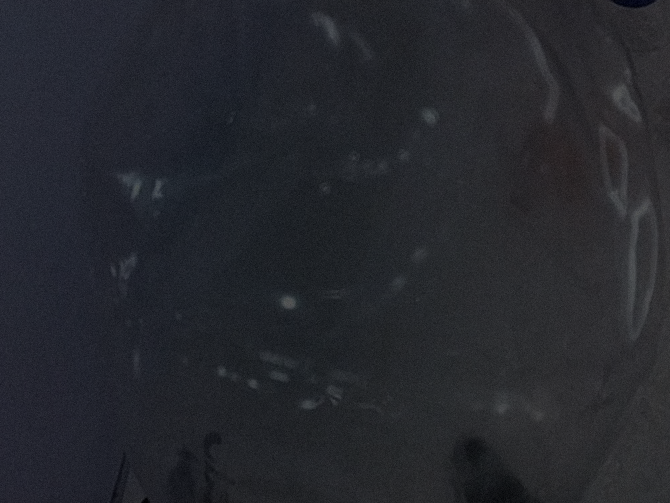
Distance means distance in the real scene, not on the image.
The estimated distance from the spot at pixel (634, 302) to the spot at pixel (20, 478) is 0.755 m.
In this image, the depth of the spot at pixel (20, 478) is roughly 0.511 m.
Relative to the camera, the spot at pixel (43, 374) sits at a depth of 0.532 m.
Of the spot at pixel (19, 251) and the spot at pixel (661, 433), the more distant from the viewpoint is the spot at pixel (19, 251).
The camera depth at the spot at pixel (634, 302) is 0.322 m.
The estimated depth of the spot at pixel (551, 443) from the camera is 0.321 m.
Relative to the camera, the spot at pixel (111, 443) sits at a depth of 0.629 m.
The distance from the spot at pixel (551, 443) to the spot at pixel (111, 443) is 0.610 m.
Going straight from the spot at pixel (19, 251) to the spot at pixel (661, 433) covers 0.676 m.
